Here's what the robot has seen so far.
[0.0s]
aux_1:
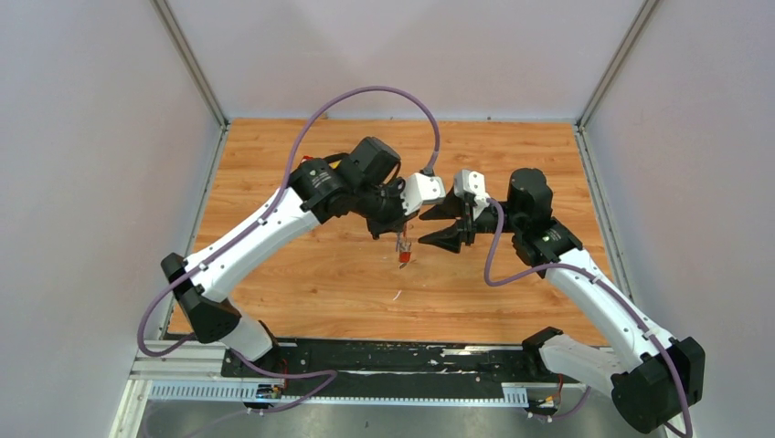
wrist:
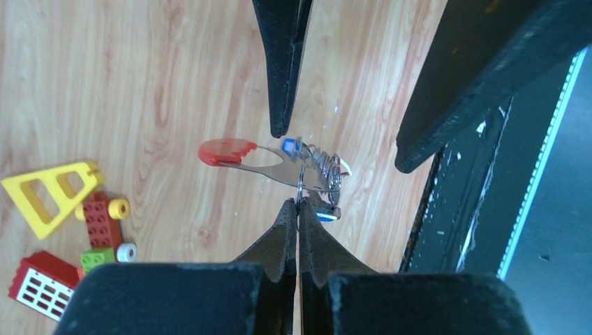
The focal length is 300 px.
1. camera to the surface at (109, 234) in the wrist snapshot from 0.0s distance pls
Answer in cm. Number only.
40.1
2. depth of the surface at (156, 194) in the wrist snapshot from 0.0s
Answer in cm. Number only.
41.8
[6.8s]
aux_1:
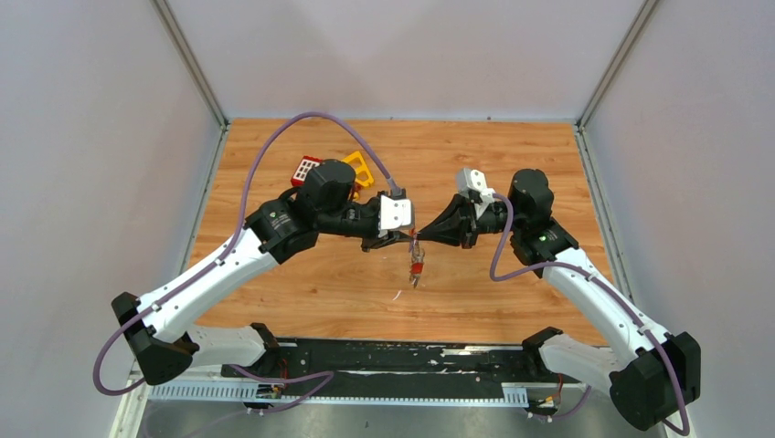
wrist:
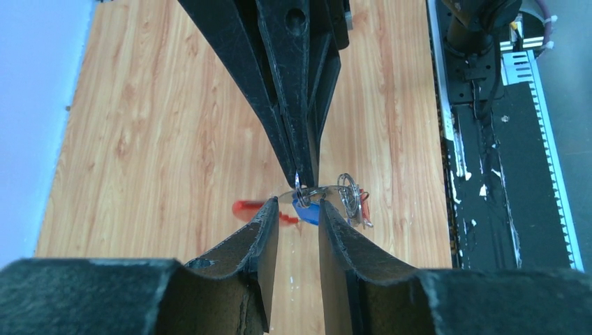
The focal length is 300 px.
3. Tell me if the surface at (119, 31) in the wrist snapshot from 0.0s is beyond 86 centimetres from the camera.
Nope
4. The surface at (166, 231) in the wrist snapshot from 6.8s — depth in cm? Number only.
49.5
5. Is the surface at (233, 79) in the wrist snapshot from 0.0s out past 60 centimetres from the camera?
Nope
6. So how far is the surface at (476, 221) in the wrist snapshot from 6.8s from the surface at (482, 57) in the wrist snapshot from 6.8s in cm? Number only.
23.5
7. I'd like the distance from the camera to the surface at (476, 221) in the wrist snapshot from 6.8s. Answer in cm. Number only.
38.8
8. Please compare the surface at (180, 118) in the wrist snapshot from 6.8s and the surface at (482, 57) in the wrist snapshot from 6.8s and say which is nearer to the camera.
surface at (482, 57) in the wrist snapshot from 6.8s
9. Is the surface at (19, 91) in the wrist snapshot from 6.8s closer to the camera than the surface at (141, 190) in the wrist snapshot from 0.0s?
Nope
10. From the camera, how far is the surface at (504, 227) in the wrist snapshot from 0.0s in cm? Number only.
39.7
